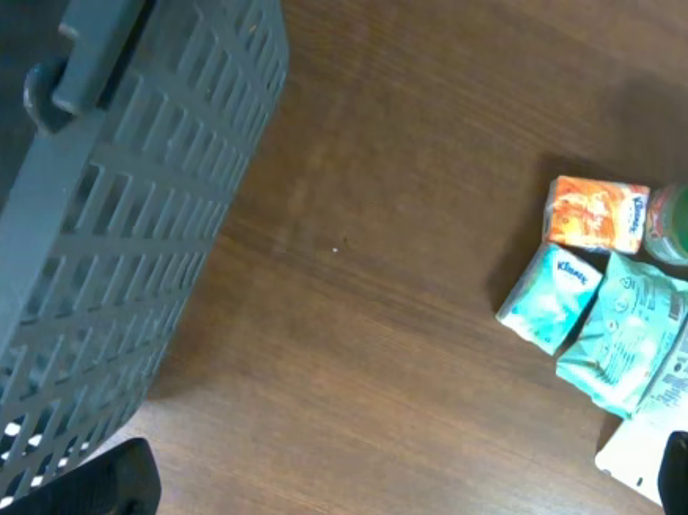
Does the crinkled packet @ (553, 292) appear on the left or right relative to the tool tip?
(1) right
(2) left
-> (1)
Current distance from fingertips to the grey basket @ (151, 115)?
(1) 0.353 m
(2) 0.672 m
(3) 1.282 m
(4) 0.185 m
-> (4)
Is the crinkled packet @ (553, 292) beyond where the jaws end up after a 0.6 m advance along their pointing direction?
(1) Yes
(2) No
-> (2)
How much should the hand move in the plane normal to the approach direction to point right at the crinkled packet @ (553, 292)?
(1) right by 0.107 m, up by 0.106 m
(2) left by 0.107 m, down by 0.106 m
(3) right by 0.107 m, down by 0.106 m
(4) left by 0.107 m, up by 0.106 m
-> (3)
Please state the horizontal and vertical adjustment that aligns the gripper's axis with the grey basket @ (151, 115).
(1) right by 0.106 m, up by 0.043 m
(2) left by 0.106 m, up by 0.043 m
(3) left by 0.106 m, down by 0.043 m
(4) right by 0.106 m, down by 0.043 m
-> (2)
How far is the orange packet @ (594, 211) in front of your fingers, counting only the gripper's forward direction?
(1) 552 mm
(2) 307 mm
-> (2)
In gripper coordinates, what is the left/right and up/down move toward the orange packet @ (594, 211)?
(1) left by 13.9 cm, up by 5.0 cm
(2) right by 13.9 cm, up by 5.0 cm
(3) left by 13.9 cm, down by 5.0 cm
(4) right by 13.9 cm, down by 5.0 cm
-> (4)
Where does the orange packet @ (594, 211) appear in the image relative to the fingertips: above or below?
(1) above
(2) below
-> (1)
